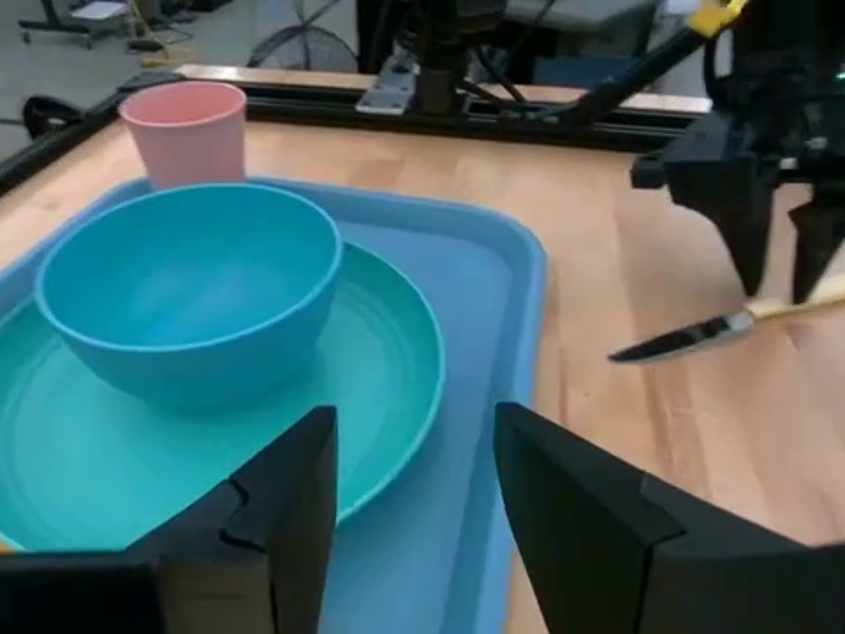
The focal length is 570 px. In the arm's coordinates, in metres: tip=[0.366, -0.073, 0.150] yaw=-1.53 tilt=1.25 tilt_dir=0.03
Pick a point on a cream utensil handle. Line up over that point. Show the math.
Cream utensil handle: at (840, 287)
Spot straight below the gripper: below the picture
Error right in the picture ≈ 0.320 m
Error up in the picture ≈ 0.240 m
Picture right, in the arm's axes = (cos(yaw), sin(yaw)) = (cos(-1.53), sin(-1.53)) = (0.041, -0.999)
Picture up, in the arm's axes = (-sin(yaw), cos(yaw)) = (0.999, 0.041)
Move = error right × picture right + error up × picture up = 0.320 × (0.041, -0.999) + 0.240 × (0.999, 0.041) = (0.253, -0.310) m
Goal = tip + move = (0.366, -0.073) + (0.253, -0.310) = (0.619, -0.383) m
Distance to move = √(0.253² + (-0.310)²) = 0.400 m
Lined up already (within 0.02 m)? 0.400 ≥ 0.02, so no
